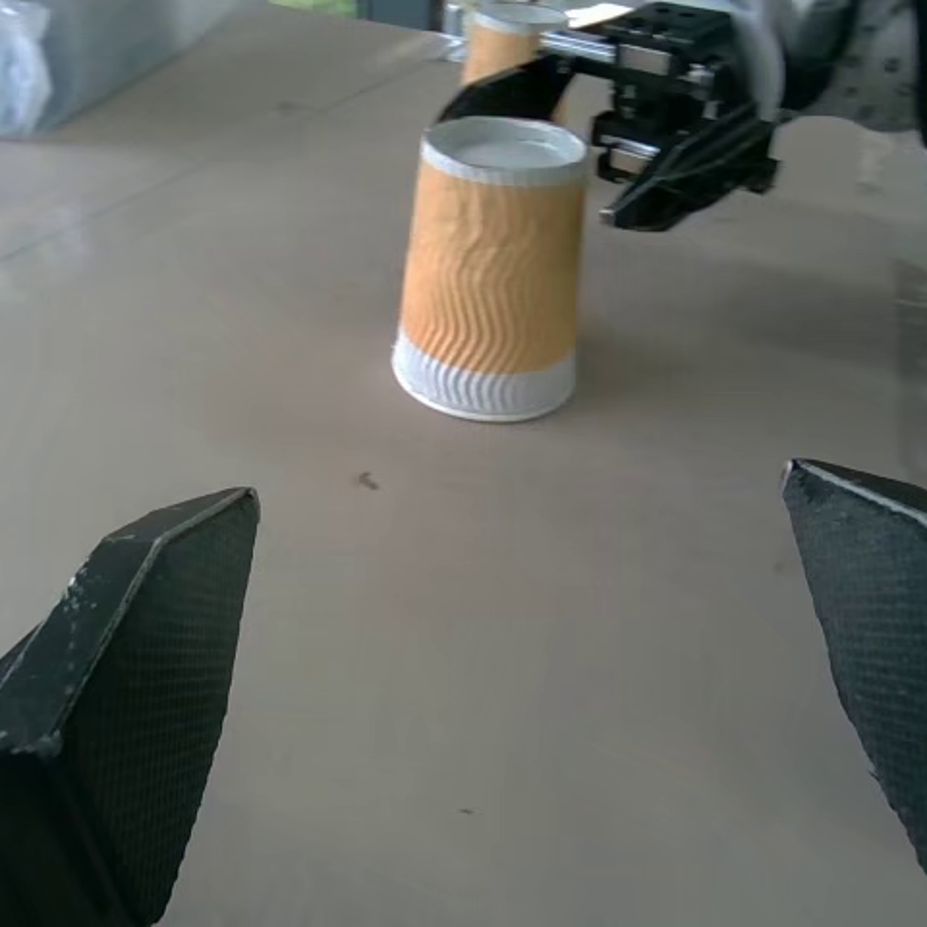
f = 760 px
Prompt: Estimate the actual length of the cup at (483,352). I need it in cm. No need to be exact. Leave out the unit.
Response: 10

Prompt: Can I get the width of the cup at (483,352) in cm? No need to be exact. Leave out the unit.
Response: 6

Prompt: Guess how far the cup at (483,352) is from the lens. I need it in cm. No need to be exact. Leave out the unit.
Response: 26

